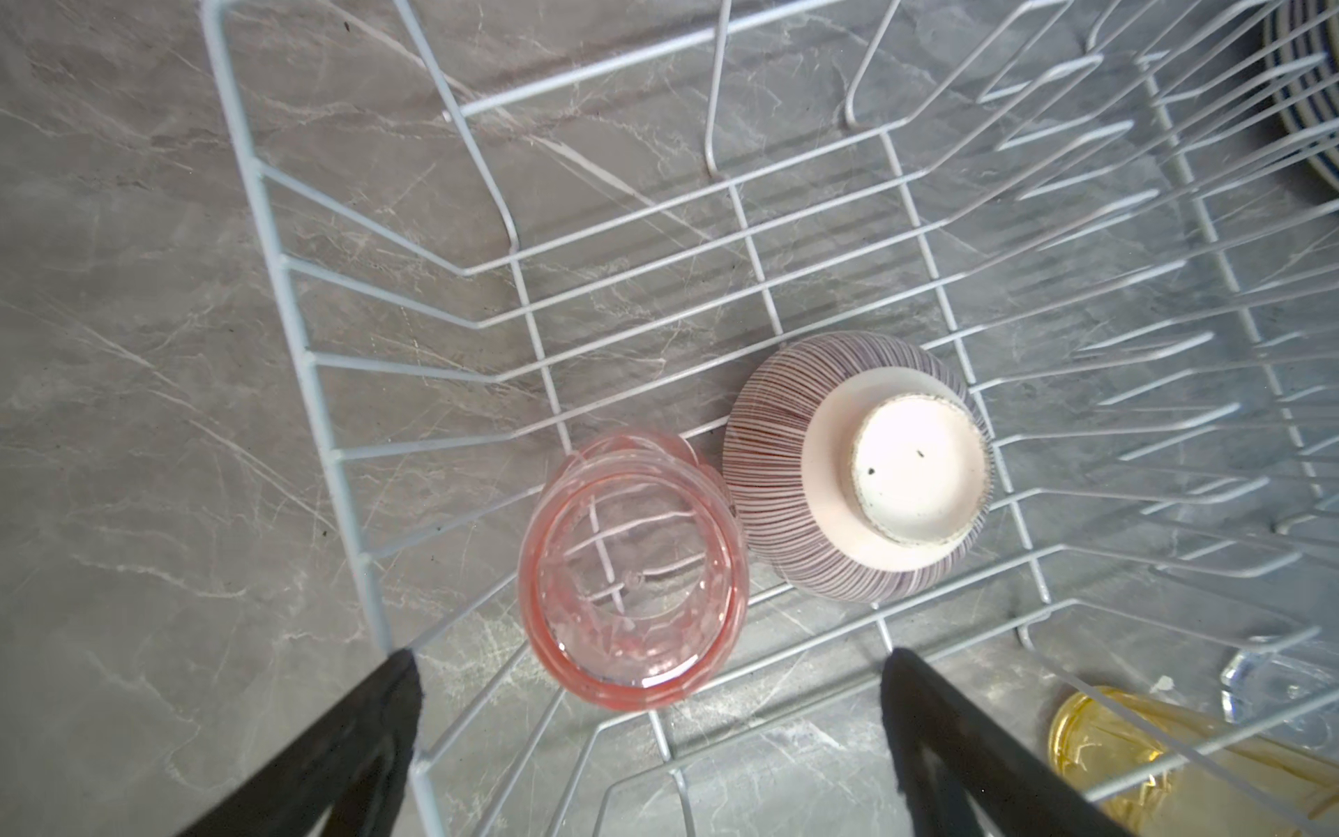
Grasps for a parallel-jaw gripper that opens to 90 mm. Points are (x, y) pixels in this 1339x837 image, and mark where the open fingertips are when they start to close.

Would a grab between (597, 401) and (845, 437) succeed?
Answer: No

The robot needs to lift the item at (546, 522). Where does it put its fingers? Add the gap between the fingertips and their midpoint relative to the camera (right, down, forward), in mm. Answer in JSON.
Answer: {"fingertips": [[503, 548], [760, 554]], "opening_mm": 83, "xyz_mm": [-6, 43, 152]}

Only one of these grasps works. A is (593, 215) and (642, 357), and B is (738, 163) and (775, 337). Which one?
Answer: A

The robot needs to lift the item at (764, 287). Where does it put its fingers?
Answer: [[672, 188], [711, 343]]

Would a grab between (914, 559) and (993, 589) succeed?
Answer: No

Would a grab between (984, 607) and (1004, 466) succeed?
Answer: Yes

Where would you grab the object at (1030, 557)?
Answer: [[963, 535], [1043, 563]]

